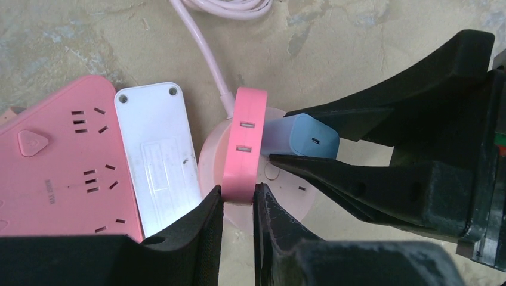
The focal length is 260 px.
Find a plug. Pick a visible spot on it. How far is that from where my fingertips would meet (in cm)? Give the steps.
Where the fingertips would meet: pixel (243, 187), depth ≈ 14.8 cm
Plug: pixel (298, 135), depth ≈ 16.3 cm
Ahead = object depth - fingertip depth = 16.3 - 14.8 = 1.5 cm
Right of the fingertips ≈ 3.4 cm
Down from the fingertips ≈ -3.0 cm
Distance = √(ahead² + right² + down²) = √(1.5² + 3.4² + (-3.0)²) = 4.8 cm
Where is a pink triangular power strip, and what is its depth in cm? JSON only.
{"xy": [67, 196], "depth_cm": 16.8}
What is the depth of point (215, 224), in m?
0.102
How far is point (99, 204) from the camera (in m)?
0.183
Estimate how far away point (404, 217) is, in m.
0.093
